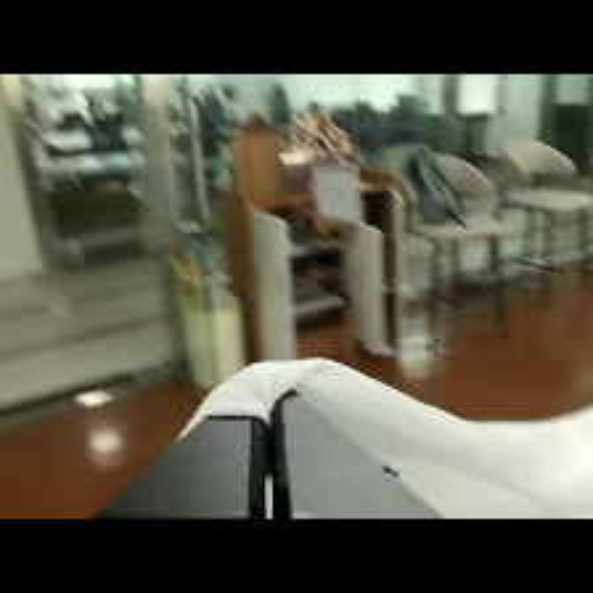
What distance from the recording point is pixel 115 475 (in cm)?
234.7

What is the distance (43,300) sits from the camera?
2840mm

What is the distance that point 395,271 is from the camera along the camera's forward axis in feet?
9.902

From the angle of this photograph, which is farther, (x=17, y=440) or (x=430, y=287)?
(x=430, y=287)

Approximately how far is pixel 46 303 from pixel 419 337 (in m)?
1.831

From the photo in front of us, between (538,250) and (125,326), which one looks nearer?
(125,326)

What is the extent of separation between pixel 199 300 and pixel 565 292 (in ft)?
7.713

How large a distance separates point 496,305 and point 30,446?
2587mm

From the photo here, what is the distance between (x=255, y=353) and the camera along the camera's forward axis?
115.01 inches

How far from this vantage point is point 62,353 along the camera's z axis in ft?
9.532

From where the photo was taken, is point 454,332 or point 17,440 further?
point 454,332

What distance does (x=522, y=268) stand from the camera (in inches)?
155.92

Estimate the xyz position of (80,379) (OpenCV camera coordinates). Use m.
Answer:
(-0.916, 0.344, 2.977)

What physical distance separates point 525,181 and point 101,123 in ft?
8.117

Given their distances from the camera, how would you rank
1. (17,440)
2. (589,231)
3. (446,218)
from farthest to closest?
(589,231) → (446,218) → (17,440)

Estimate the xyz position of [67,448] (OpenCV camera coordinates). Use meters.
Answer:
(-0.827, 0.564, 2.515)

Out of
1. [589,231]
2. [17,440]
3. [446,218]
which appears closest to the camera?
[17,440]

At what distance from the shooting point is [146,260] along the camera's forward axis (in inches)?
117.27

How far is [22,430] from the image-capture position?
264.9cm

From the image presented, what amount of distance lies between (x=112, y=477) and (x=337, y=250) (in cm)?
141.9

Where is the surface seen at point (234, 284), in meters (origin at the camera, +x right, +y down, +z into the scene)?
(-0.191, -0.100, 2.898)

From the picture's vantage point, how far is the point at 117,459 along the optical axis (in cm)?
243.8

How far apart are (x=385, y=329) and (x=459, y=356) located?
0.392 m
